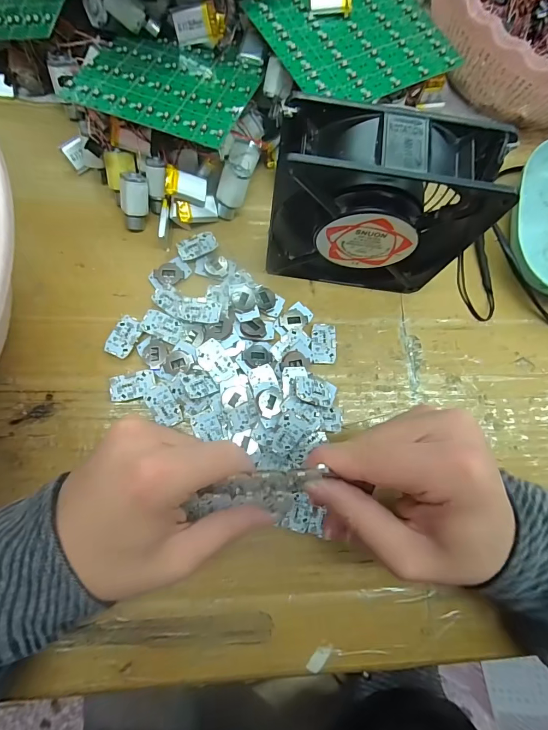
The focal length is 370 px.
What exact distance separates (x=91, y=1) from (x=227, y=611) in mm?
417

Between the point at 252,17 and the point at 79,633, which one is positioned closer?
the point at 79,633

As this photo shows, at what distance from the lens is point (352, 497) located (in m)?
0.179

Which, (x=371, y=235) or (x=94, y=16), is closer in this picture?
(x=371, y=235)

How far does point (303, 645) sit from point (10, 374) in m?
0.262

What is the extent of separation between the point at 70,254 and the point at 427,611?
0.353 meters

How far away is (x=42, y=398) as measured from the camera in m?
0.249

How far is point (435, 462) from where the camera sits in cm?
15.6

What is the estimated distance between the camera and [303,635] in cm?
23.4

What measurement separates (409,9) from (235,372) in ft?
0.976

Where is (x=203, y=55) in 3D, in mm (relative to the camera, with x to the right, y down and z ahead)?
(-50, -222, 265)

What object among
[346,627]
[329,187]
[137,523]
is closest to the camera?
[137,523]

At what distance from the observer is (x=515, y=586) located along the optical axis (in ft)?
0.564

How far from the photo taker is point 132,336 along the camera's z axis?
25.9cm

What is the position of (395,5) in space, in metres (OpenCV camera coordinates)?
(0.090, -0.266, 0.273)

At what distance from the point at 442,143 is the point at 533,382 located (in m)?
0.198

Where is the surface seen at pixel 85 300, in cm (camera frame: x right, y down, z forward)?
(-13.6, -4.7, 26.7)

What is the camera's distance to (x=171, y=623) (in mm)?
228

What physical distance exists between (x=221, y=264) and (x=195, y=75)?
0.127 meters

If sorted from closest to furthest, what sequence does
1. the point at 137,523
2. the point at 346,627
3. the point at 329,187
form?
the point at 137,523 < the point at 329,187 < the point at 346,627

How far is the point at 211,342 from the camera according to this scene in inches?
9.99

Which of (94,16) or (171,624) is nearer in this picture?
(171,624)

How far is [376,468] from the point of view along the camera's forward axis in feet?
0.544
